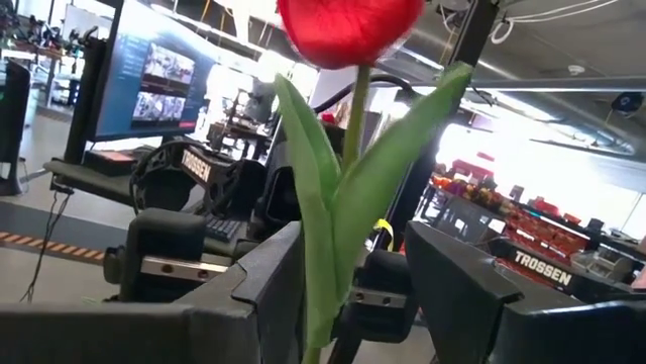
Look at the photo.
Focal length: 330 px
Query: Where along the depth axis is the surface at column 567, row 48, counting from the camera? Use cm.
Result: The depth is 354.0 cm.
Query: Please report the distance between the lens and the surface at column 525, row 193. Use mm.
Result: 4060 mm.
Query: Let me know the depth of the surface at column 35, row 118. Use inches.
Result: I'd estimate 165.6 in.
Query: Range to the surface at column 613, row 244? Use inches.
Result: Looks like 106.6 in.
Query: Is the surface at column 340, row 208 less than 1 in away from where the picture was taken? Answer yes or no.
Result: no
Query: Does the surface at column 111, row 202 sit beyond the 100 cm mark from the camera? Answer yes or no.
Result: yes
